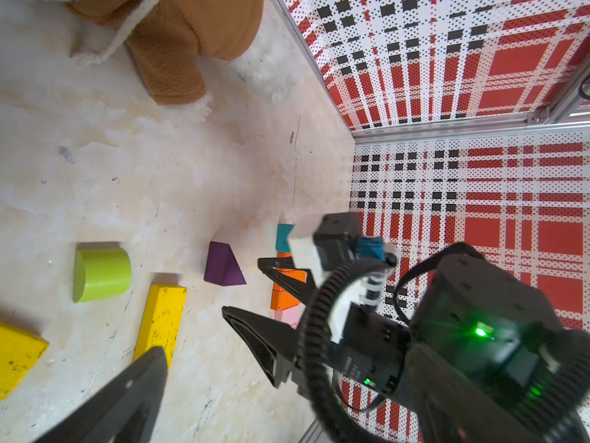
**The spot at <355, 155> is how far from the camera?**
31.9 in

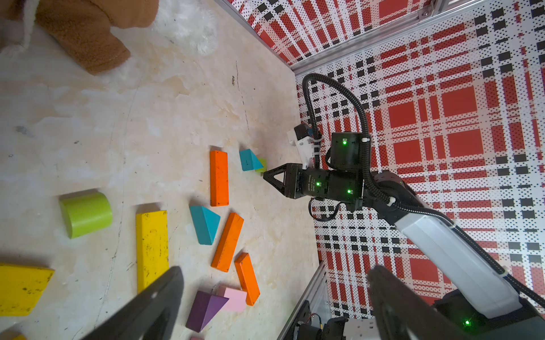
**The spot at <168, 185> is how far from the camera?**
10.2 in

